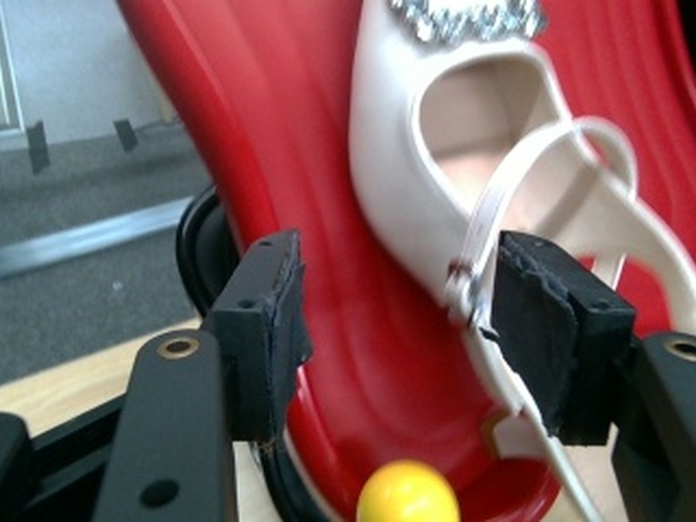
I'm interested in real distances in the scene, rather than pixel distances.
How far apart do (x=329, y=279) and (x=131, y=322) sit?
3.755 ft

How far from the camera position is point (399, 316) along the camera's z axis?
186 mm

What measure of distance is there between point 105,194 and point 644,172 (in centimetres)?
142.9

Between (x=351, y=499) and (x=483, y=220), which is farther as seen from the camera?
(x=351, y=499)

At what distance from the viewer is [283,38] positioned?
175 mm

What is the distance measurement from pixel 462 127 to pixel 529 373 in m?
0.123

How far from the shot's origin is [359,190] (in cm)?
17.3

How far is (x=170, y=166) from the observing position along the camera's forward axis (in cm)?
147.7

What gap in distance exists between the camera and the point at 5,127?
1454mm

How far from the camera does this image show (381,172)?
0.525 feet

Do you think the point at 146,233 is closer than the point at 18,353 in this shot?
No

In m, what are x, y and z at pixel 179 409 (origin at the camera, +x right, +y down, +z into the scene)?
(-0.021, 0.019, 0.060)

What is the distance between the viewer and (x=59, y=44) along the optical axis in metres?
1.704

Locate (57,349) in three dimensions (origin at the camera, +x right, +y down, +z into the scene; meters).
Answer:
(-0.688, 0.209, 1.119)

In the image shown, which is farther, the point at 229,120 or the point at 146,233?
the point at 146,233

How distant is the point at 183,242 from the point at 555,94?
0.257m

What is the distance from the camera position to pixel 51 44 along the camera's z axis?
169.6cm

